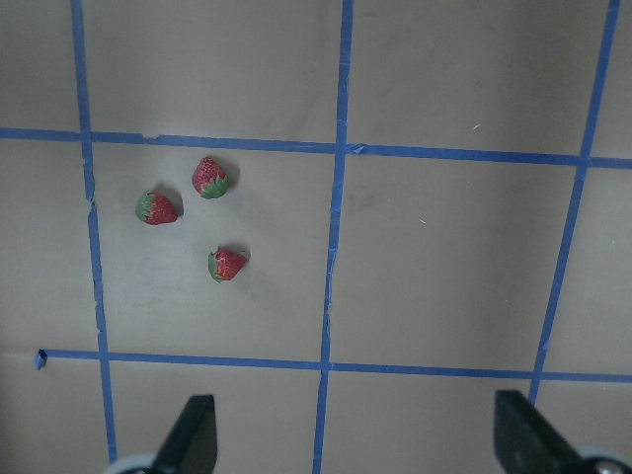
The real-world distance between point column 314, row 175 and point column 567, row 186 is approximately 9.8 inches.
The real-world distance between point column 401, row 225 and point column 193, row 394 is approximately 11.7 inches.
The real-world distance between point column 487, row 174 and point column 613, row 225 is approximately 5.6 inches.
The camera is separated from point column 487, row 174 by 17.5 inches.
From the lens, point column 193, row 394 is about 20.3 inches away.
